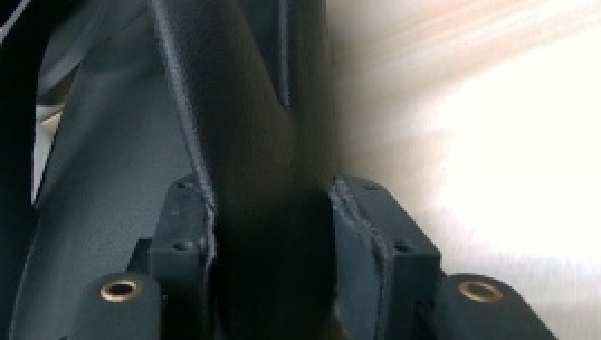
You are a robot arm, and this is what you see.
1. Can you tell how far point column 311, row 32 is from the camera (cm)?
12.9 centimeters
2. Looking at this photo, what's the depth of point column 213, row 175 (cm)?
8.3 centimeters
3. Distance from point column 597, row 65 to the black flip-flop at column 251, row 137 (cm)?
10.0 centimeters
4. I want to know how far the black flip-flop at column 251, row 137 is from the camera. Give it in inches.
3.6 inches
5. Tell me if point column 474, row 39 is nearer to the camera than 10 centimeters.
nope
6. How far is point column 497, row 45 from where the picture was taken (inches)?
6.2 inches
